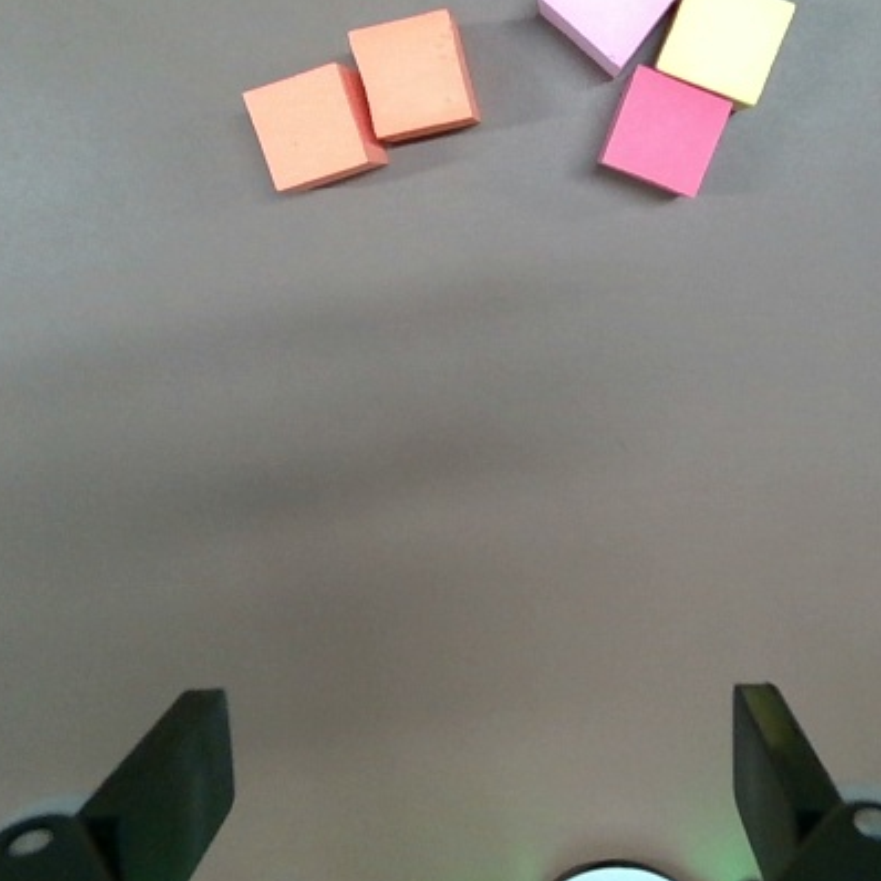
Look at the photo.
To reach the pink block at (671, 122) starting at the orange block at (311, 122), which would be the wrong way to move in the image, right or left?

Left

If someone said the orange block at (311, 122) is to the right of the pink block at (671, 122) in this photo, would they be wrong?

Yes

